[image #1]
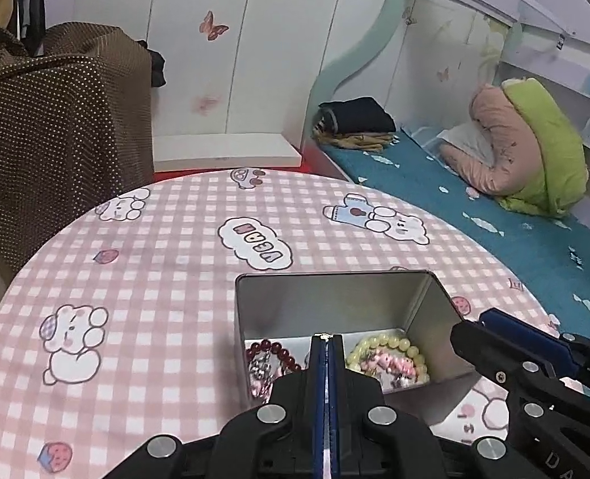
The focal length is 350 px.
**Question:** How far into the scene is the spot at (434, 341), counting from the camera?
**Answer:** 238 millimetres

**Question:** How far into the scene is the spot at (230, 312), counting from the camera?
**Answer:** 282 millimetres

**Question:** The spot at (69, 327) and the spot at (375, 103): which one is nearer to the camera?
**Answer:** The spot at (69, 327)

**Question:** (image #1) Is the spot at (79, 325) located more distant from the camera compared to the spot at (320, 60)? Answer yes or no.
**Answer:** No

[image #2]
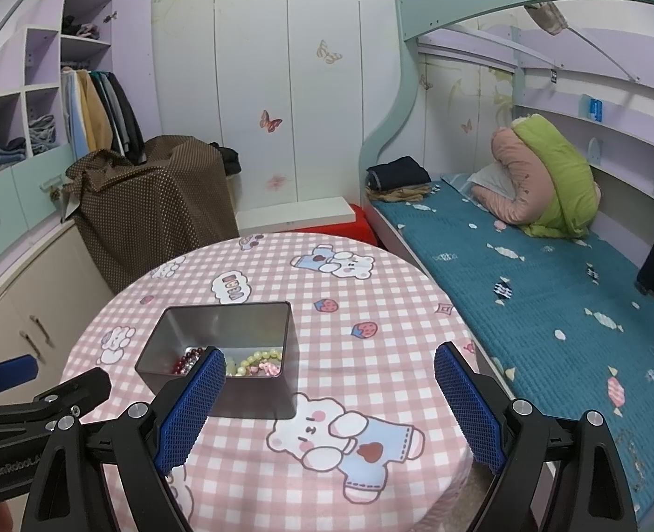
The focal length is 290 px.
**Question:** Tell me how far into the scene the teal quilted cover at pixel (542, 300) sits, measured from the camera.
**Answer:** 746 millimetres

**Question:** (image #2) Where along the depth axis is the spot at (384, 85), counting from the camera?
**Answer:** 1409 millimetres

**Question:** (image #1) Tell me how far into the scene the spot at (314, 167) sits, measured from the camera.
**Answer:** 1604 millimetres

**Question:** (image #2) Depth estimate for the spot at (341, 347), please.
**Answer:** 316 millimetres

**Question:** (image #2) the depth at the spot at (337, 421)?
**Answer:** 236 millimetres

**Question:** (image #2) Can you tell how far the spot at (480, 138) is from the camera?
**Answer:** 1617 millimetres

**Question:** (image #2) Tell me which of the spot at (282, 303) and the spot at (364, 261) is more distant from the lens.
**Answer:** The spot at (364, 261)

